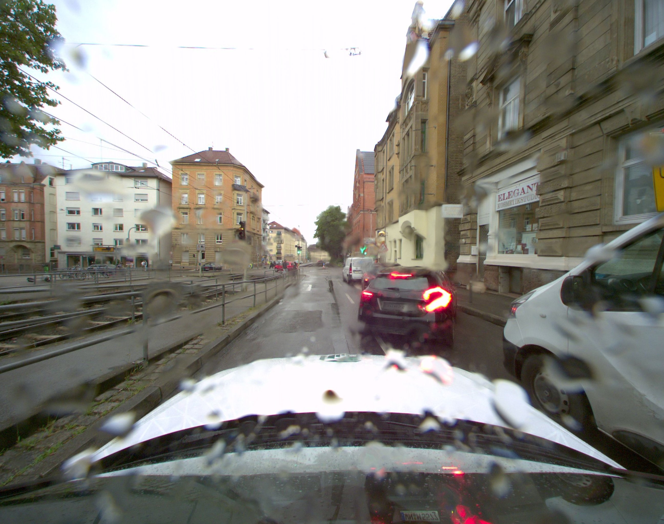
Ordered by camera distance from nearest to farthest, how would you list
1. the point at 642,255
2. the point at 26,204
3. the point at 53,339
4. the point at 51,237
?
the point at 642,255, the point at 53,339, the point at 26,204, the point at 51,237

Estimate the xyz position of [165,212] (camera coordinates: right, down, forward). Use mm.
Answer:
(-33730, -9346, 48890)

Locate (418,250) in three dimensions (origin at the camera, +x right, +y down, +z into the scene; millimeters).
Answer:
(6303, -787, 19073)

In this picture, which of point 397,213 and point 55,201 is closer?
point 397,213

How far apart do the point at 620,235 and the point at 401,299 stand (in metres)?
2.95

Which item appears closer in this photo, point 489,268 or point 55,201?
point 489,268

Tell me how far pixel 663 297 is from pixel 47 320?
11.5 meters

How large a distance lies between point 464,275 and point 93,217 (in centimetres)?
6156

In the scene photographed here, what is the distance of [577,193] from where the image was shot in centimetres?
648

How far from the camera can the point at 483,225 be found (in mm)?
11103

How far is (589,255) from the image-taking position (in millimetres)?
1876

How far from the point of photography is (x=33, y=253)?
1783 inches

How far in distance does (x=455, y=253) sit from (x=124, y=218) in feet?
184

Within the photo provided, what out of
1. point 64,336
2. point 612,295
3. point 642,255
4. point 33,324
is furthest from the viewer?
point 33,324

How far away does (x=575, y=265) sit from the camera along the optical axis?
6.48 ft

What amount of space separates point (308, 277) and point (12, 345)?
19.8 m

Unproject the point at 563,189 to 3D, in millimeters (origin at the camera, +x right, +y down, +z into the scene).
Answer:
(6190, -1905, 6772)

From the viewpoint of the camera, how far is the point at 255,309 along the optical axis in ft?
24.7

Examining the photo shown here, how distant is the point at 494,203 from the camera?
9.86m

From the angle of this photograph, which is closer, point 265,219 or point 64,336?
point 64,336

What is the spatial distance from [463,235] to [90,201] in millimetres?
61924

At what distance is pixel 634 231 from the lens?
161 cm

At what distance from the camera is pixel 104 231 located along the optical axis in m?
45.8
